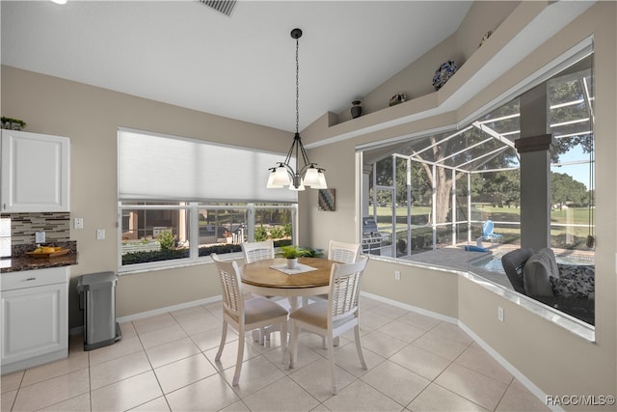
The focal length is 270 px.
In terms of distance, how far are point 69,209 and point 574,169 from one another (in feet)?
14.7

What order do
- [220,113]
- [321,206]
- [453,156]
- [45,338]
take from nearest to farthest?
[45,338]
[453,156]
[220,113]
[321,206]

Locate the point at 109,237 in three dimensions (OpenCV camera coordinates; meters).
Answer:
(-2.37, 0.38, 3.18)

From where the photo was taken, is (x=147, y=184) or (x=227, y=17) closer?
(x=227, y=17)

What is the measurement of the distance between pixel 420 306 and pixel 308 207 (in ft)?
8.14

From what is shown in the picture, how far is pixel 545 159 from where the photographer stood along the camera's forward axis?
6.96 ft

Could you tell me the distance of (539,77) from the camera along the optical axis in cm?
205

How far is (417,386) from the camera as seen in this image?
2090 mm

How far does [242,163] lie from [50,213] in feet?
7.73

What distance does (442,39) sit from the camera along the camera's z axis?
324cm

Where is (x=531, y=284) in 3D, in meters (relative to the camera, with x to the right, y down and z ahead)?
(1.84, 0.64, 2.20)

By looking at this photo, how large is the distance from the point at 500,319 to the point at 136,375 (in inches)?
126

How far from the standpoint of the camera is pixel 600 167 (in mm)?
1597

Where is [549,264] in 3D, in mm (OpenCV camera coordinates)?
(1899, 462, 2098)

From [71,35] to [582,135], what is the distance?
13.8 feet

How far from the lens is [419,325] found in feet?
10.4

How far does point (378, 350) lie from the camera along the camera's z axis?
2.60 metres

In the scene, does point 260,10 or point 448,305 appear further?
point 448,305

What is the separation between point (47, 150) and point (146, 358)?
2.21m

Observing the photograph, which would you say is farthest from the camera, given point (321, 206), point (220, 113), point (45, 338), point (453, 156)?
point (321, 206)

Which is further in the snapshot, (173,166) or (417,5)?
(173,166)

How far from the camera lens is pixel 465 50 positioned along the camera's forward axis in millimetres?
2932

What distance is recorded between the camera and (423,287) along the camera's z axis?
137 inches
